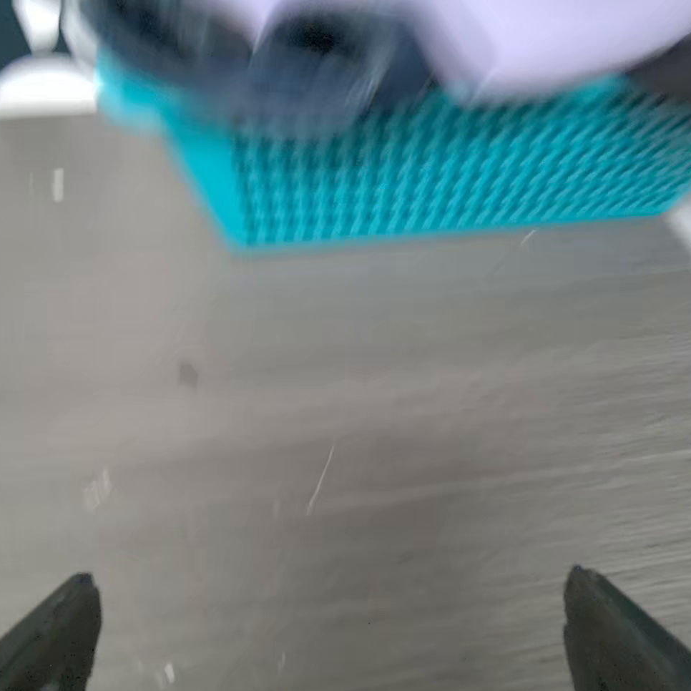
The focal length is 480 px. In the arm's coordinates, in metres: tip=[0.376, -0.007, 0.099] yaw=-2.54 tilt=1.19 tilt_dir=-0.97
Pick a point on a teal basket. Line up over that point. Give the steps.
Teal basket: pixel (604, 152)
Going straight down, the gripper lands at: (349, 670)
Gap right in the image ≈ 0.131 m
Gap up in the image ≈ 0.198 m
Image right, in the arm's axes = (cos(yaw), sin(yaw)) = (cos(-2.54), sin(-2.54)) = (-0.824, -0.566)
Image up, in the arm's axes = (-sin(yaw), cos(yaw)) = (0.566, -0.824)
Move = gap right · image right + gap up · image up = 0.131 · (-0.824, -0.566) + 0.198 · (0.566, -0.824) = (0.004, -0.237) m
Target = tip + move = (0.376, -0.007) + (0.004, -0.237) = (0.380, -0.244) m
Distance to move = √(0.004² + (-0.237)²) = 0.237 m
Lined up to begin with (within 0.02 m)? 0.237 ≥ 0.02, so no
